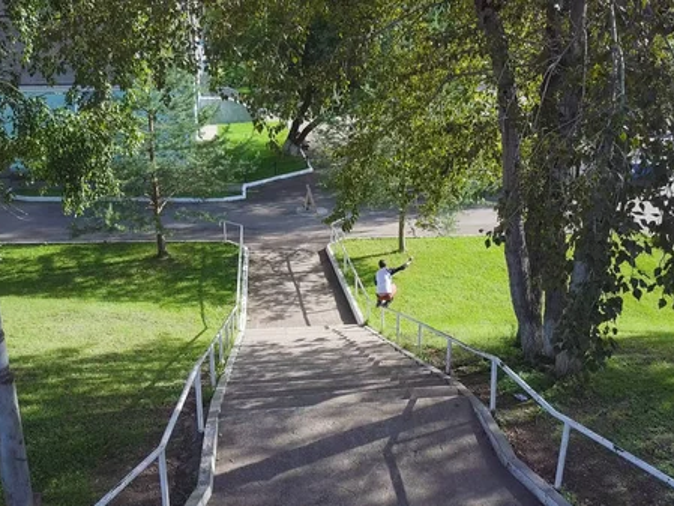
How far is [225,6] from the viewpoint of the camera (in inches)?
315

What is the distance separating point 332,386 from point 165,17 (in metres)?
4.61

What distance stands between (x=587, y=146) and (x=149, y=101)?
14352 millimetres

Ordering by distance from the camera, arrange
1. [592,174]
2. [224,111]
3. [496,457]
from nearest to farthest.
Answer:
[592,174] → [496,457] → [224,111]

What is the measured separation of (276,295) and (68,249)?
7132 millimetres

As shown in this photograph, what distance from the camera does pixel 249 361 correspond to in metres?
9.62

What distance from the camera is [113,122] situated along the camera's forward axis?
11.2 m

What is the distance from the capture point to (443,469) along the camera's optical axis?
5.67m

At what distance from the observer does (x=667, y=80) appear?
5.09 metres

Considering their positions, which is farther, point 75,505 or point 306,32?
point 306,32

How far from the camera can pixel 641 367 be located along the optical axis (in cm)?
863

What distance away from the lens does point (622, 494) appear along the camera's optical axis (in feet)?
17.4

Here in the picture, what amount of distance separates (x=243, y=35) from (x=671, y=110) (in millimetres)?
4469

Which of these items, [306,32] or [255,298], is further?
[255,298]

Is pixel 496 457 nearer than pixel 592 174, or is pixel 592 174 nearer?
pixel 592 174

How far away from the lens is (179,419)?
6.72 m

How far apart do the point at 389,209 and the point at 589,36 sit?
17.1 metres

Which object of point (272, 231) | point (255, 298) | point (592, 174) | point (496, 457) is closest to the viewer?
point (592, 174)

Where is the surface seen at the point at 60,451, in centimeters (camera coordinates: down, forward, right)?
(183, 637, -255)

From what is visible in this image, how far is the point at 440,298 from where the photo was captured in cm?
1604

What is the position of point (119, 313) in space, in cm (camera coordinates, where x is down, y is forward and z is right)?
(122, 1399, -442)

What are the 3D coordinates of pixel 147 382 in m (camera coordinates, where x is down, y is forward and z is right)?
(1.63, 8.67, -2.38)

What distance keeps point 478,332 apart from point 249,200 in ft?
47.9
